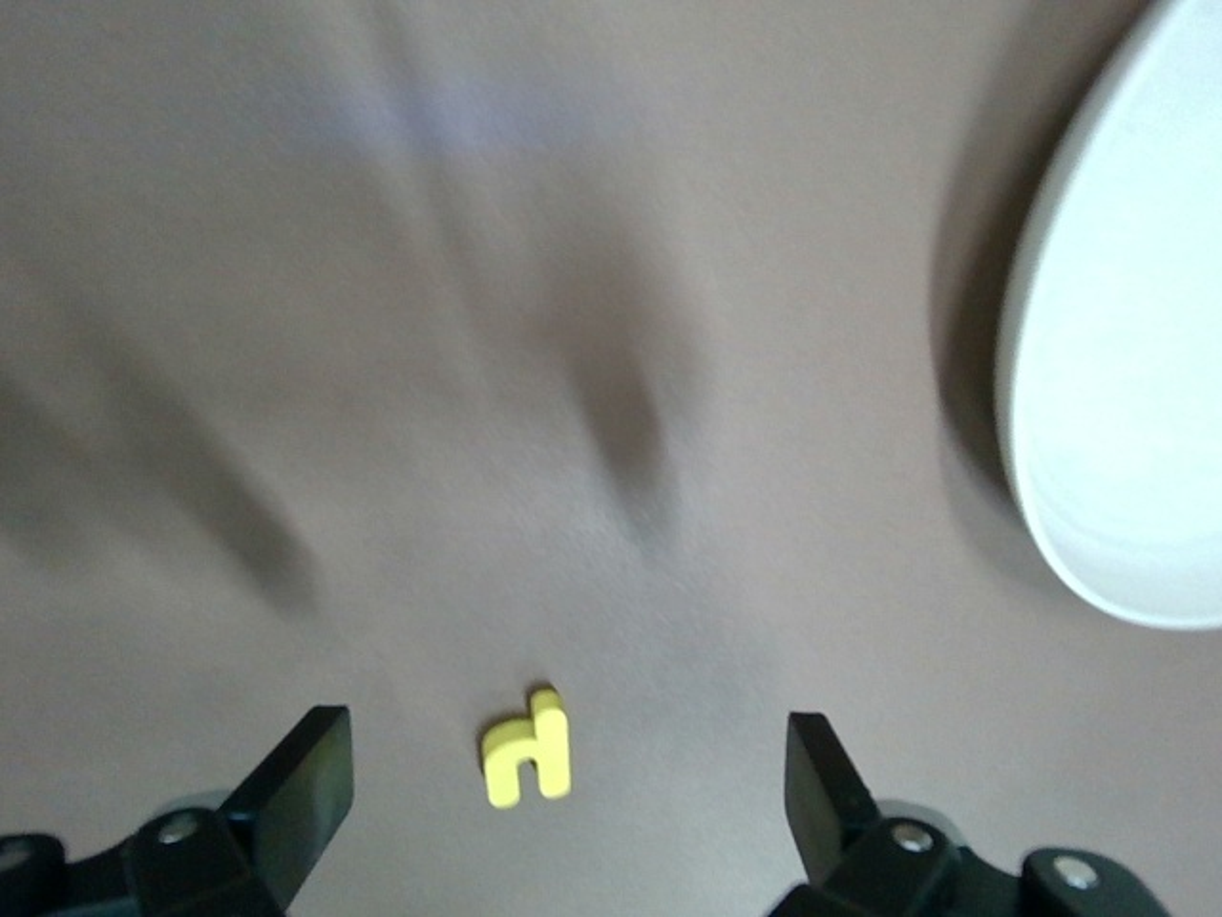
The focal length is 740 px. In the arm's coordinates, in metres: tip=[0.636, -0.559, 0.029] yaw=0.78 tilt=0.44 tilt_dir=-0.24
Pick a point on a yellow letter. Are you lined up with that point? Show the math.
Yellow letter: at (537, 736)
Where the gripper would land: (544, 642)
Offset right in the image ~ -0.004 m
Offset up in the image ~ -0.024 m
Image right, in the arm's axes = (cos(yaw), sin(yaw)) = (cos(0.78), sin(0.78)) = (0.711, 0.703)
Image up, in the arm's axes = (-sin(yaw), cos(yaw)) = (-0.703, 0.711)
Move = offset right * image right + offset up * image up = -0.004 * (0.711, 0.703) + (-0.024) * (-0.703, 0.711) = (0.014, -0.020) m
Target = tip + move = (0.636, -0.559) + (0.014, -0.020) = (0.650, -0.579) m
Distance to move = sqrt(0.014**2 + (-0.020)**2) = 0.024 m
Lined up (within 0.02 m)? 0.024 >= 0.02, so no
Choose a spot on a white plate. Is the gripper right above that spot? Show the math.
White plate: at (1110, 348)
Where the gripper would land: (544, 642)
Offset right in the image ~ 0.152 m
Offset up in the image ~ 0.069 m
Image right, in the arm's axes = (cos(yaw), sin(yaw)) = (cos(0.78), sin(0.78)) = (0.711, 0.703)
Image up, in the arm's axes = (-sin(yaw), cos(yaw)) = (-0.703, 0.711)
Move = offset right * image right + offset up * image up = 0.152 * (0.711, 0.703) + 0.069 * (-0.703, 0.711) = (0.060, 0.156) m
Target = tip + move = (0.636, -0.559) + (0.060, 0.156) = (0.696, -0.403) m
Distance to move = sqrt(0.060**2 + 0.156**2) = 0.167 m
Lined up (within 0.02 m)? 0.167 >= 0.02, so no
